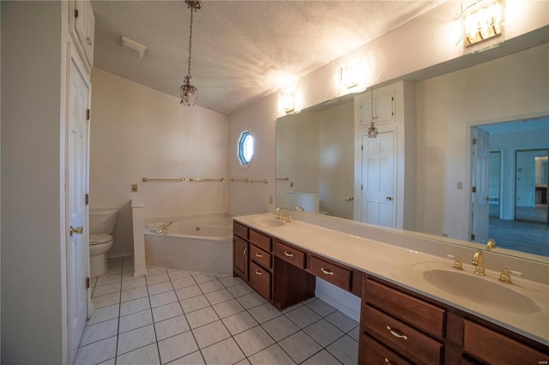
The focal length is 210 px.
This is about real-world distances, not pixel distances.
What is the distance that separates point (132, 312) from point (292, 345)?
1457 mm

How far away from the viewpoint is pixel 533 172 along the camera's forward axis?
3.55 feet

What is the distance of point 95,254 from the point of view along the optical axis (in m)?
2.53

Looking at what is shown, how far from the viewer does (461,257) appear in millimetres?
1201

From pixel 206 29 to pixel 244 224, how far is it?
1.85 meters

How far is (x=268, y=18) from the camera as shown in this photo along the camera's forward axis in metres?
1.61

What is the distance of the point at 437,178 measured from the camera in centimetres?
136

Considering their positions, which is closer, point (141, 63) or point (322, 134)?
point (322, 134)

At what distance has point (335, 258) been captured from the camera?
1.31 meters

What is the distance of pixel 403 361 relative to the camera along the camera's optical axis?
1.01 m

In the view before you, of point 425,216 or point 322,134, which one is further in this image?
point 322,134

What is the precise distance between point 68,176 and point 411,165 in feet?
7.03

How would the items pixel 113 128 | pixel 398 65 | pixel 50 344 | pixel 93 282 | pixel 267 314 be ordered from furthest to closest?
pixel 113 128, pixel 93 282, pixel 267 314, pixel 398 65, pixel 50 344

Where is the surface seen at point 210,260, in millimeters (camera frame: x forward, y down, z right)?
(2723, 1008, -821)

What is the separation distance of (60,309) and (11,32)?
1.39 meters

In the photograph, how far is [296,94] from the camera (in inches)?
95.0

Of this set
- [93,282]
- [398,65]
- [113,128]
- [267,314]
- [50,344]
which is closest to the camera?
[50,344]

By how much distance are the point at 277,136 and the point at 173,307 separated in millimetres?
2160

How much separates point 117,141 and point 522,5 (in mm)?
4087

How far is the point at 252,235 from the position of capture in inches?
85.6

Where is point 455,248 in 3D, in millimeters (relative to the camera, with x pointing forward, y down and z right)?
(1222, 383, 1046)

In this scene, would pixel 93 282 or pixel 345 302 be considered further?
pixel 93 282

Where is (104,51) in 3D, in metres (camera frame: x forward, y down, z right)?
(2.51, -1.55, -2.02)
